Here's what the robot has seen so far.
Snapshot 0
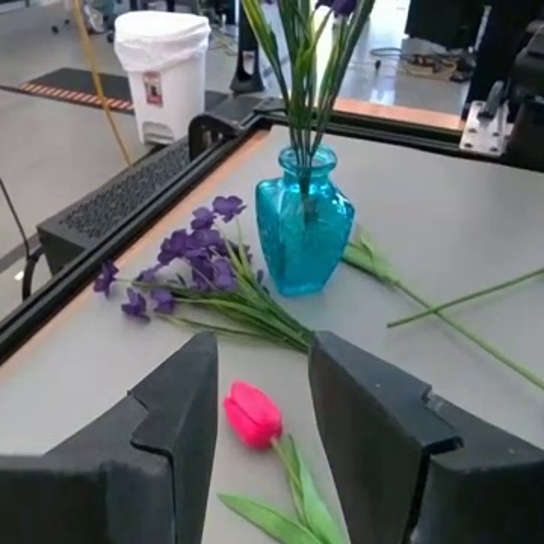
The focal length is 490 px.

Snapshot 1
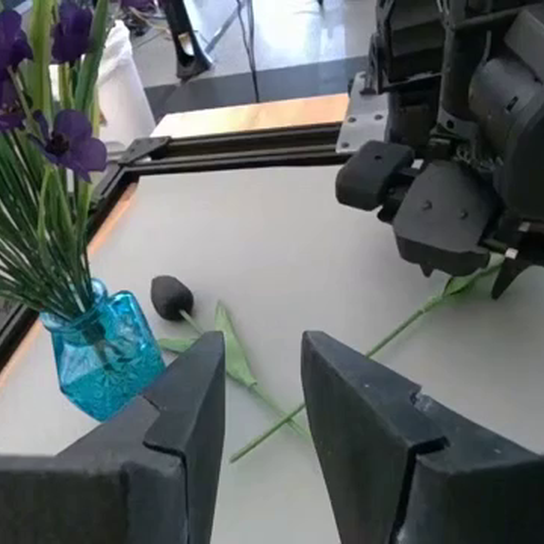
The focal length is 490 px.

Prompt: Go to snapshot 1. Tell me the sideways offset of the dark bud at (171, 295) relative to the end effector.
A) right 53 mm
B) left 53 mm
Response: B

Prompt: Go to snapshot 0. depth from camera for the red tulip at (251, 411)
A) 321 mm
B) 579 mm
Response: A

